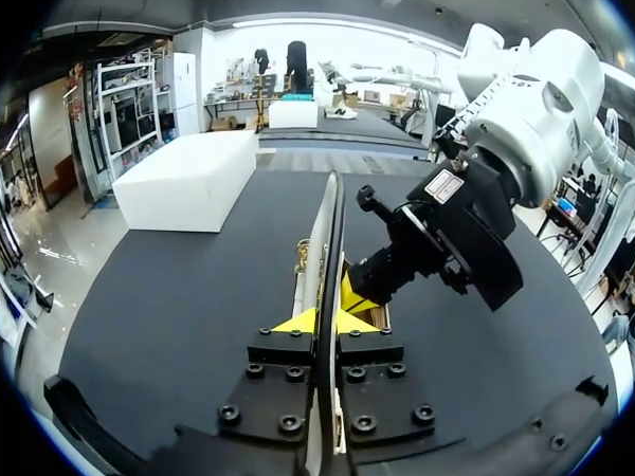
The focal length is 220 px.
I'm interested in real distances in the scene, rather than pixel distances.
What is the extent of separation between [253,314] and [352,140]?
3.618 ft

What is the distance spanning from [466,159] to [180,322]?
427 millimetres

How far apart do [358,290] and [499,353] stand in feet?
1.046

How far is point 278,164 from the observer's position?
0.820m

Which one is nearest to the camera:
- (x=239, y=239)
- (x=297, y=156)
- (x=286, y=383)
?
(x=286, y=383)

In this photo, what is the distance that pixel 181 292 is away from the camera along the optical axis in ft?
1.137

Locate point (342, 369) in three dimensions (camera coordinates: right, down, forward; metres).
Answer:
(0.009, 0.049, 0.073)

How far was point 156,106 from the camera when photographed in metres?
2.565

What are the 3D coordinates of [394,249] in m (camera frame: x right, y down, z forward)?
(0.065, 0.010, 0.184)

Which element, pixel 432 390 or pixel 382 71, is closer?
pixel 432 390

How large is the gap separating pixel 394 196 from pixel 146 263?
692mm

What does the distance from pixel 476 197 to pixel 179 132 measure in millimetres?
4785

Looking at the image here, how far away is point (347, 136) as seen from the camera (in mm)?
1210

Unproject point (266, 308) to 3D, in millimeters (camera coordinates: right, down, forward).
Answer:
(-82, 113, 341)

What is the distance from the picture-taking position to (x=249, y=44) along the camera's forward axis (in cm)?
355.6

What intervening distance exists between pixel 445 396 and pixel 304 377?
0.292 meters

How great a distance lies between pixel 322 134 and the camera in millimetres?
1217

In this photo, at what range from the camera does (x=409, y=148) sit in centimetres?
114.8

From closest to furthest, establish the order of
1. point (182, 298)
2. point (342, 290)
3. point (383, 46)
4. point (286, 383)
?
point (286, 383) → point (342, 290) → point (182, 298) → point (383, 46)

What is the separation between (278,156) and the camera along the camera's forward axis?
0.899 m

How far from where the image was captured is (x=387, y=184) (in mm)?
709

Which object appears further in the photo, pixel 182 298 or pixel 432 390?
pixel 182 298

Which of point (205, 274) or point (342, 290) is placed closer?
point (342, 290)
